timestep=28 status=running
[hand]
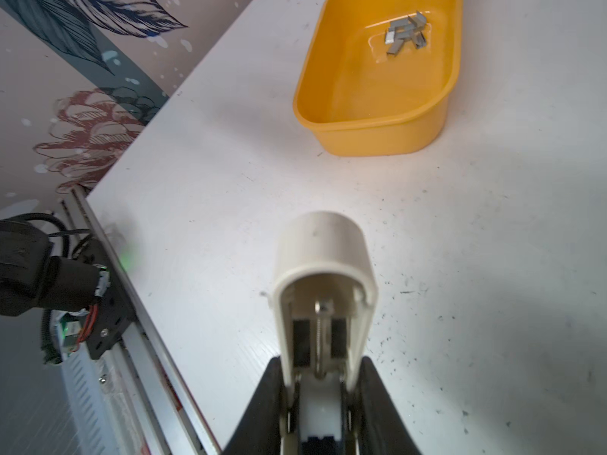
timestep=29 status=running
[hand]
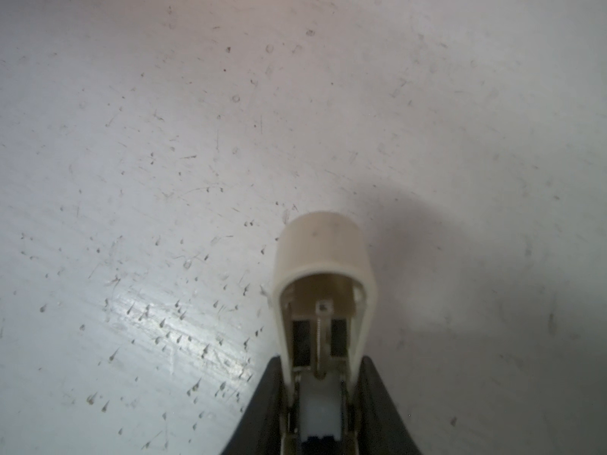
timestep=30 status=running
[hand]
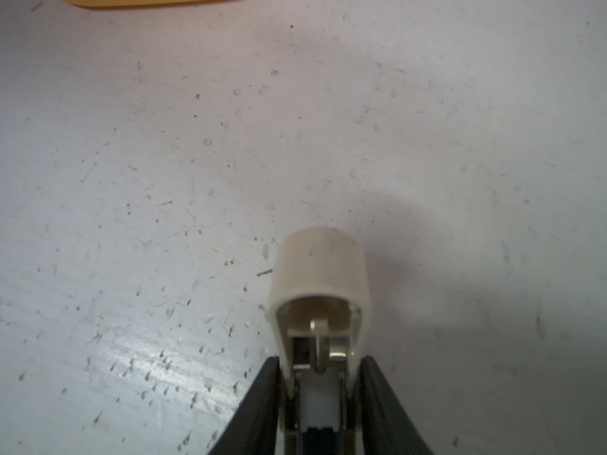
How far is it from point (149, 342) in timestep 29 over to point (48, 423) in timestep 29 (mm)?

About 49 millimetres

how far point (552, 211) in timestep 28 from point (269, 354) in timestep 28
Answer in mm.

About 276 millimetres

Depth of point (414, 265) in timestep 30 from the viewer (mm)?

About 114 millimetres

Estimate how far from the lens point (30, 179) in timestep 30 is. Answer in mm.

About 132 millimetres

